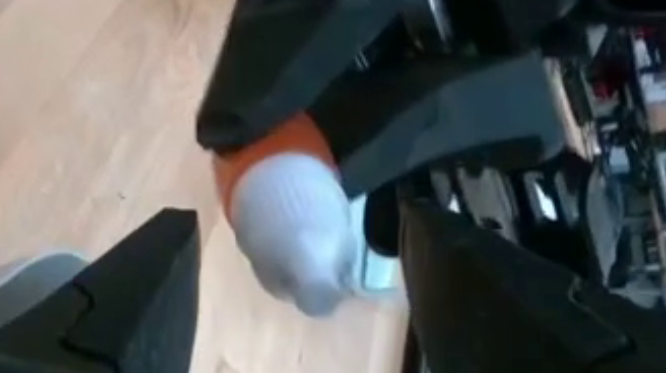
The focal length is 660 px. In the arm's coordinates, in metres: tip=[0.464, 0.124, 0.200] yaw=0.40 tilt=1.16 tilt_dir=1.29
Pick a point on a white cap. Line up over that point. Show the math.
White cap: at (293, 219)
Where the gripper would land: (302, 222)
Offset right in the image ~ -0.011 m
Offset up in the image ~ -0.003 m
Image right, in the arm's axes = (cos(yaw), sin(yaw)) = (cos(0.40), sin(0.40)) = (0.921, 0.389)
Image up, in the arm's axes = (-sin(yaw), cos(yaw)) = (-0.389, 0.921)
Move = offset right * image right + offset up * image up = -0.011 * (0.921, 0.389) + (-0.003) * (-0.389, 0.921) = (-0.009, -0.007) m
New position = tip + move = (0.464, 0.124) + (-0.009, -0.007) = (0.455, 0.117) m
Length of the move = sqrt((-0.009)**2 + (-0.007)**2) = 0.011 m
Already lined up (within 0.02 m)? 0.011 < 0.02, so yes
